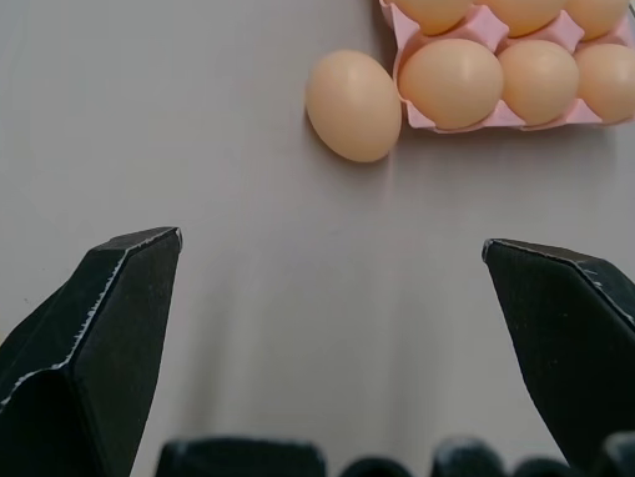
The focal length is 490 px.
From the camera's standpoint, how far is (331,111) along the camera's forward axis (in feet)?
0.659

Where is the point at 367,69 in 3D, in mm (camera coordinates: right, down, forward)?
(20, -70, 201)

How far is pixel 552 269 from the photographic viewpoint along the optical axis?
79mm

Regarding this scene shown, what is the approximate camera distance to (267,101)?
8.67 inches

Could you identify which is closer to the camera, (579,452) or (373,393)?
(579,452)

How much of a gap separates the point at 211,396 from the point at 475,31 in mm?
192

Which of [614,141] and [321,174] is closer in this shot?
[321,174]

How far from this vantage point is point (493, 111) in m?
0.215

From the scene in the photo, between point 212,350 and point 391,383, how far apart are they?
0.237 ft

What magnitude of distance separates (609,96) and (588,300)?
0.202m

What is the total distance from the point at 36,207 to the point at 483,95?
18.6 centimetres

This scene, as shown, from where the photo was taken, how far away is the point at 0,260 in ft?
0.589

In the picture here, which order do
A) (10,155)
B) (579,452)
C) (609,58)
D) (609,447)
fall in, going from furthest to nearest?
(609,58)
(10,155)
(579,452)
(609,447)

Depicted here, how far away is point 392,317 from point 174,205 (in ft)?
0.332

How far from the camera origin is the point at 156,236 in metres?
0.088

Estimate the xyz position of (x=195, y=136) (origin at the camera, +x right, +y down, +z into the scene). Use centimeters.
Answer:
(-5.2, -4.4, 20.7)

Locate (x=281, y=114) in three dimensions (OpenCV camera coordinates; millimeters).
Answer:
(-16, -56, 220)

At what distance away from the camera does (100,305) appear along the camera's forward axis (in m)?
0.063

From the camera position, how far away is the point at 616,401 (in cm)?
6.8

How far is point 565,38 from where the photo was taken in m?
0.232

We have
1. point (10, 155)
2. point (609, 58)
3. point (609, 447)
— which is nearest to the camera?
point (609, 447)

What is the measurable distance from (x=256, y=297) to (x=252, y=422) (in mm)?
47
